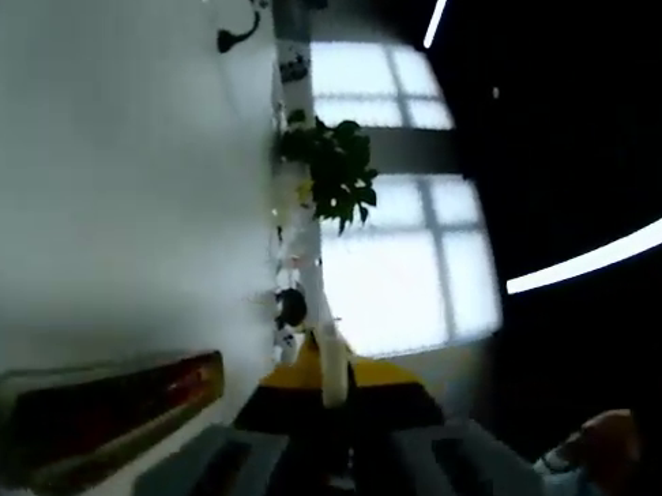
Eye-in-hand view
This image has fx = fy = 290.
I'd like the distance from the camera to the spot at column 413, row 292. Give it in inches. 100.3 in.
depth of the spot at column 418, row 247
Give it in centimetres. 264.9 cm.
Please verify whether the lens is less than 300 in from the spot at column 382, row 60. Yes.
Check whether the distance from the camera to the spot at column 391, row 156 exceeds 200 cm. Yes.
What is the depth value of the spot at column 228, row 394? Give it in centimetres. 30.7 cm.
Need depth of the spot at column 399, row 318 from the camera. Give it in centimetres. 248.6 cm.
